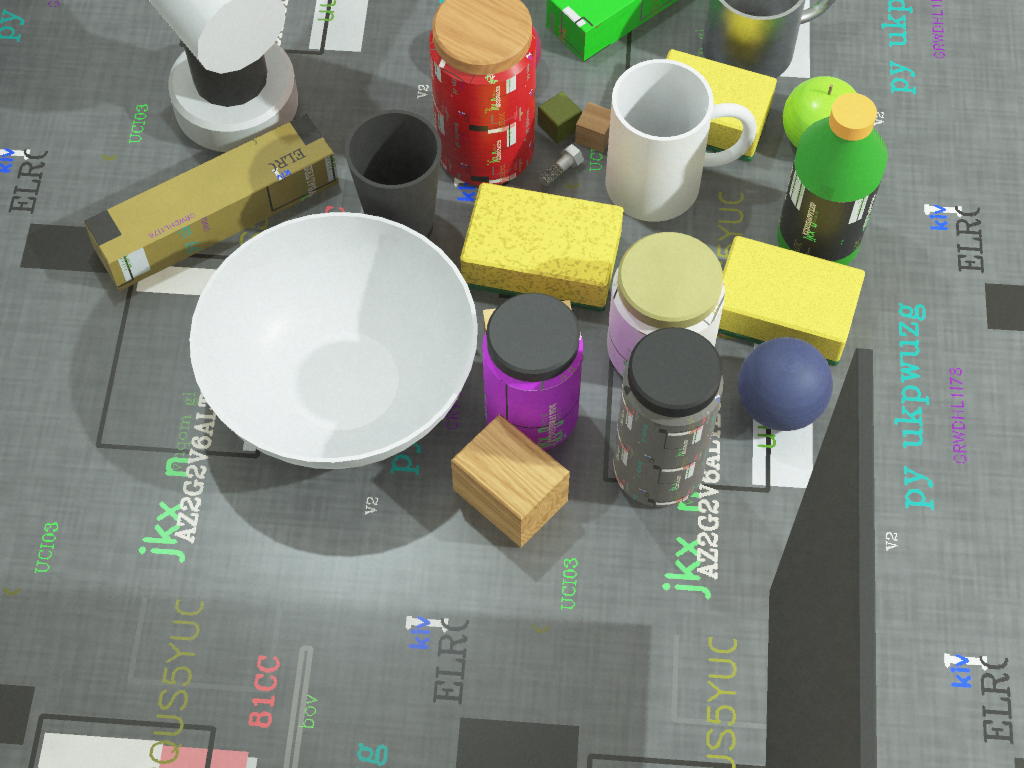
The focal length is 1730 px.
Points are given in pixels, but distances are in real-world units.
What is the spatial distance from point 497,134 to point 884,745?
50.6 cm

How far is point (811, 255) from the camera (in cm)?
126.8

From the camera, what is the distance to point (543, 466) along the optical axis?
1156 mm

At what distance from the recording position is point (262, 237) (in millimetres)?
1215

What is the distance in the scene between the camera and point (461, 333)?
3.960ft

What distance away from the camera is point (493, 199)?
1270 millimetres

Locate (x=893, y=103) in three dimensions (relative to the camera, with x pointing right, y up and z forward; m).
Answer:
(0.300, 0.220, 1.358)

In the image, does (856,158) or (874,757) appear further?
(856,158)

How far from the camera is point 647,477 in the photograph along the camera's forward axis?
1153mm

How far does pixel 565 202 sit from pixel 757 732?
1.332 ft

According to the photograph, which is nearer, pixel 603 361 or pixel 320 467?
pixel 320 467

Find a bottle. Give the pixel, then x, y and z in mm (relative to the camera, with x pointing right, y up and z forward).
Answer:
(834, 182), at (221, 138, 1188)

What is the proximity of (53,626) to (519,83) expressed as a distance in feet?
1.613

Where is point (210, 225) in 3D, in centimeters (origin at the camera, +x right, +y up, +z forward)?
(-22.2, 11.7, 127.5)

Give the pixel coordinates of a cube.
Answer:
[593, 127]

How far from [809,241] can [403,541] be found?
1.199 feet

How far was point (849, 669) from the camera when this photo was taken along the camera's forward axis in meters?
0.758

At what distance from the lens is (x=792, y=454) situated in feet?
3.986

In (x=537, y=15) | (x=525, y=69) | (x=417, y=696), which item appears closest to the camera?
(x=417, y=696)
